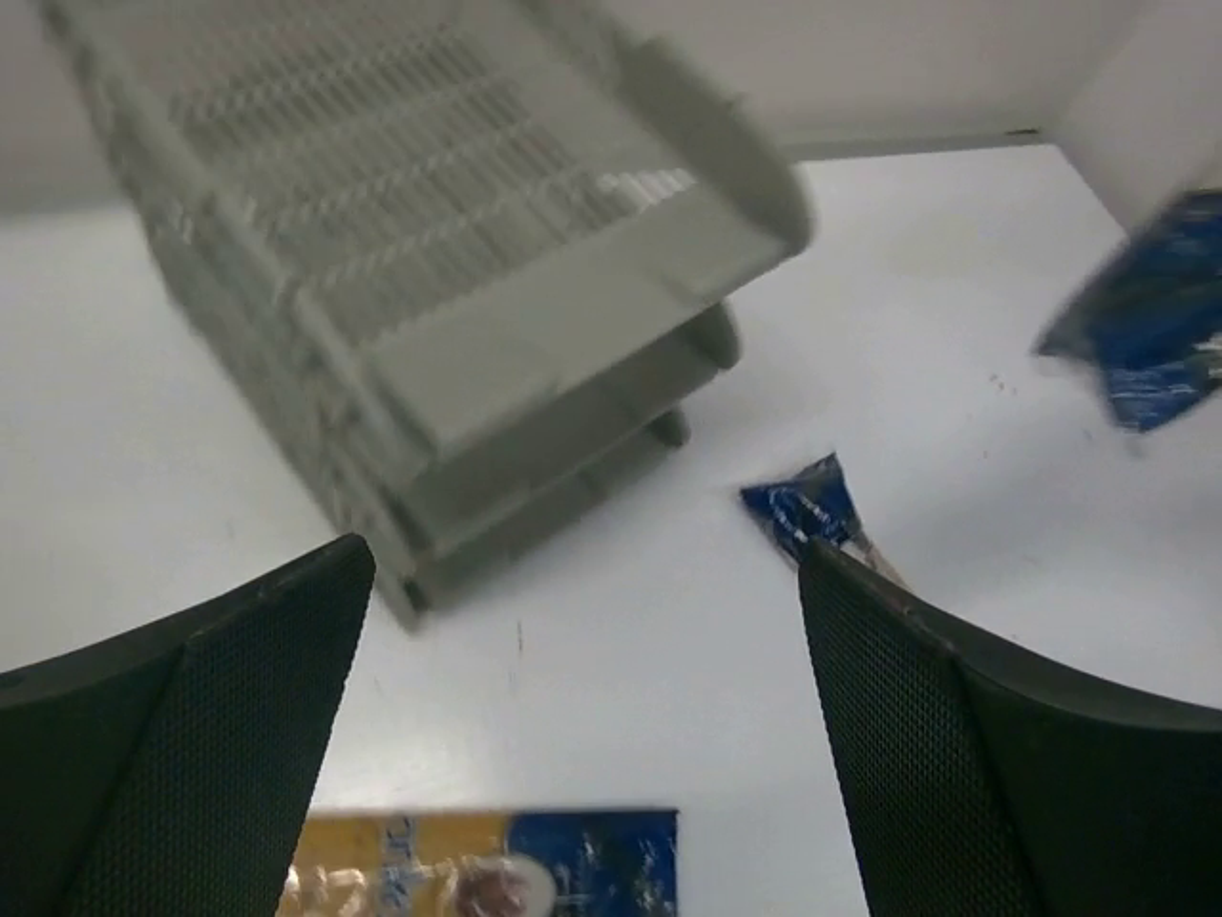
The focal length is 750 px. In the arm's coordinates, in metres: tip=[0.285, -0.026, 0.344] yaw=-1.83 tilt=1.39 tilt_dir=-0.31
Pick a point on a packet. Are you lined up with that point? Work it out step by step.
Packet: at (482, 864)
Where the gripper would land if it went straight down: (469, 764)
Offset right in the image ≈ 0.010 m
Offset up in the image ≈ -0.053 m
Image right, in the arm's axes = (cos(yaw), sin(yaw)) = (cos(-1.83), sin(-1.83)) = (-0.256, -0.967)
Image up, in the arm's axes = (-sin(yaw), cos(yaw)) = (0.967, -0.256)
Move = offset right * image right + offset up * image up = 0.010 * (-0.256, -0.967) + (-0.053) * (0.967, -0.256) = (-0.054, 0.004) m
Goal = tip + move = (0.285, -0.026) + (-0.054, 0.004) = (0.231, -0.022) m
Length of the move = sqrt((-0.054)^2 + 0.004^2) = 0.054 m
Lined up (within 0.02 m)? 0.054 >= 0.02, so no
